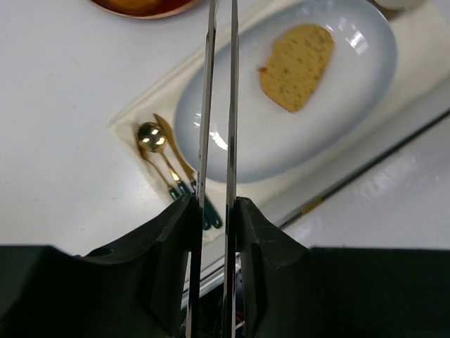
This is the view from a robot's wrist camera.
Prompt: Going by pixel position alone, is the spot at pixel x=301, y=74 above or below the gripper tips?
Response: Above

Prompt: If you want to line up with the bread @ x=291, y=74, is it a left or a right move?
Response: Right

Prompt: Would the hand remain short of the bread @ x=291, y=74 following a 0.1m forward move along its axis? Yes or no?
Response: Yes

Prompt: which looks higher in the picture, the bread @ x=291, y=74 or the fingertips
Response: The bread @ x=291, y=74

